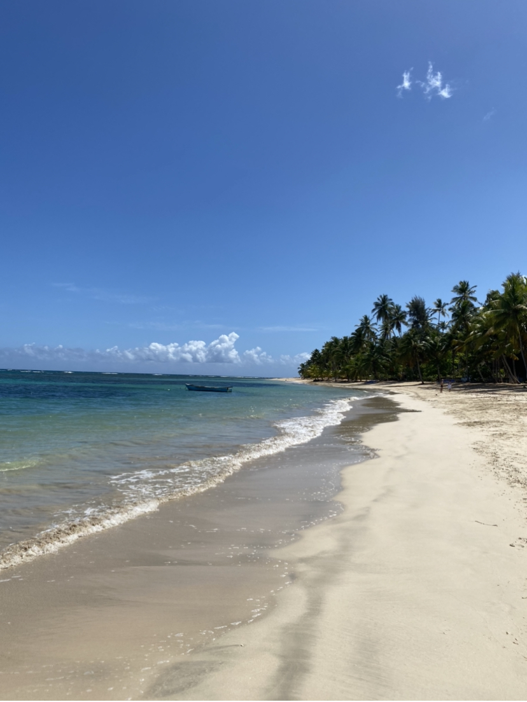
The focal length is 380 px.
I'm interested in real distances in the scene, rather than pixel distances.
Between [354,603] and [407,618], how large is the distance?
452 millimetres

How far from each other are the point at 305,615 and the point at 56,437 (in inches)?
477

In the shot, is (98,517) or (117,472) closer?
(98,517)

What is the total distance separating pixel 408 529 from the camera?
510 centimetres

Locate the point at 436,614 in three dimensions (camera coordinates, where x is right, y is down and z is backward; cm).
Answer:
(146, 222, -318)

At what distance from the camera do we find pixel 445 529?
5.03 m

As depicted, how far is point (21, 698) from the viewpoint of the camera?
2342mm

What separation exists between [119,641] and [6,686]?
0.73m

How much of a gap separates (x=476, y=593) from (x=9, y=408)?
990 inches

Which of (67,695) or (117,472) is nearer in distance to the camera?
(67,695)

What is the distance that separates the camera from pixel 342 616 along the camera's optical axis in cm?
317

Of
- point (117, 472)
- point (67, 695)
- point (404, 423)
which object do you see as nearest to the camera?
point (67, 695)

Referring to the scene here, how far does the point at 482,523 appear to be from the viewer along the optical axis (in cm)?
516

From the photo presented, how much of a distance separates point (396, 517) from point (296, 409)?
70.9ft

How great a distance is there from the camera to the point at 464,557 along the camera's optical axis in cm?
423

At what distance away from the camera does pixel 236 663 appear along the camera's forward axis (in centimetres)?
263

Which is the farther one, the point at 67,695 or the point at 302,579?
the point at 302,579

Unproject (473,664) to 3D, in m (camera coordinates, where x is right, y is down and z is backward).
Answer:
(1.45, 2.16, -2.60)

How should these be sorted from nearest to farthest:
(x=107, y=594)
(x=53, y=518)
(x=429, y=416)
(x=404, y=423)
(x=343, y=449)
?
(x=107, y=594)
(x=53, y=518)
(x=343, y=449)
(x=404, y=423)
(x=429, y=416)

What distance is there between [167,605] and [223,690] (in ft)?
4.20

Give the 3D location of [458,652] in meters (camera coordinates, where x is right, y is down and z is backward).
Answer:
(1.41, 2.17, -2.72)

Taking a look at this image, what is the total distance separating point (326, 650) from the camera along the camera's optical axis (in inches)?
108

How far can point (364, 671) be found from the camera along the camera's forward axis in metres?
2.54
